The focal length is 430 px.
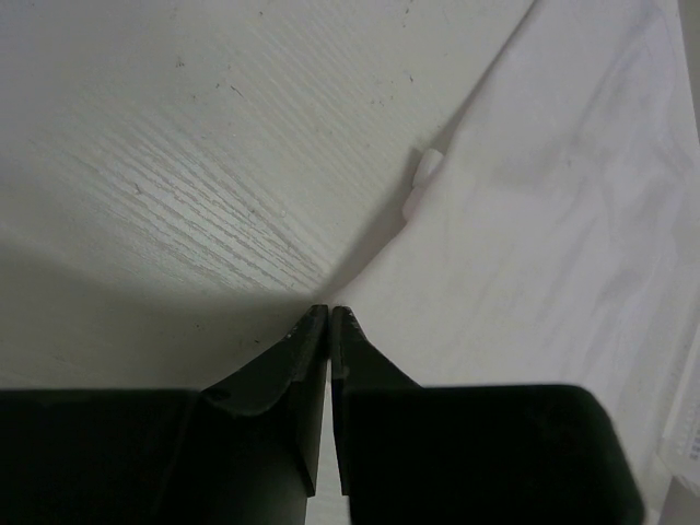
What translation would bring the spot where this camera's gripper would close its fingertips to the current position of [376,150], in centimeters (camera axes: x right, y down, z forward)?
(1.8, -6.0, 0.9)

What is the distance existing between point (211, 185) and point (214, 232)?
13mm

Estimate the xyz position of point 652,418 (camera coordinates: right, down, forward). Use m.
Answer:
(0.367, 0.177, 0.499)

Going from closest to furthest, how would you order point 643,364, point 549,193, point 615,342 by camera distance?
point 549,193 < point 615,342 < point 643,364

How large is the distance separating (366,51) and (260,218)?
0.070 meters

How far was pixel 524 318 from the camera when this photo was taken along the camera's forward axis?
0.256 meters

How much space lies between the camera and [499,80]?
0.197 meters

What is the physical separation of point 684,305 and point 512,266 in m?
0.420

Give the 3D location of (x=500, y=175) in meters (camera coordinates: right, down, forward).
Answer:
(0.079, -0.046, 0.211)

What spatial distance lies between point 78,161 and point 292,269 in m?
0.068

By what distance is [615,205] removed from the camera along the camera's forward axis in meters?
0.314

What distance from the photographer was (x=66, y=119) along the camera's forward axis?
0.097 metres

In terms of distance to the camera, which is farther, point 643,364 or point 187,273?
point 643,364

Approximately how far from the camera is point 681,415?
538 mm

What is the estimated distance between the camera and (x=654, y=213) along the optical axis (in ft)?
1.239

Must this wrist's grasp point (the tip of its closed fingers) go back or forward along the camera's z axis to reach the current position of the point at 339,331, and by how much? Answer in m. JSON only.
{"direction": "back", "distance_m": 0.035}

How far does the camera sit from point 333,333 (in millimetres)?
117

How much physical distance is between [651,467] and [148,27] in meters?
0.694

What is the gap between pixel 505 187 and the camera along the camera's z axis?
0.710 feet

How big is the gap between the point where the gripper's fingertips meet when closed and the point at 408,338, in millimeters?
54

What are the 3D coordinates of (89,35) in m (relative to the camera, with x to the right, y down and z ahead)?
(-0.058, -0.054, 0.097)

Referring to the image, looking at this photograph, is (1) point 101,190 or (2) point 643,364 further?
(2) point 643,364

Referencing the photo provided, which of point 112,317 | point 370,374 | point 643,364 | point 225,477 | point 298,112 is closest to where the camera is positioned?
point 225,477

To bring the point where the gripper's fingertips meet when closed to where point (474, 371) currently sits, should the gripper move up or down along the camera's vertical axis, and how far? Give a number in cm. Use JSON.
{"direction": "down", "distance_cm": 3.9}

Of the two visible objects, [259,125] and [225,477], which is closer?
[225,477]

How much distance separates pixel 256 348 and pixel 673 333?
0.548m

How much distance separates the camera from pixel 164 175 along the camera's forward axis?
0.369 ft
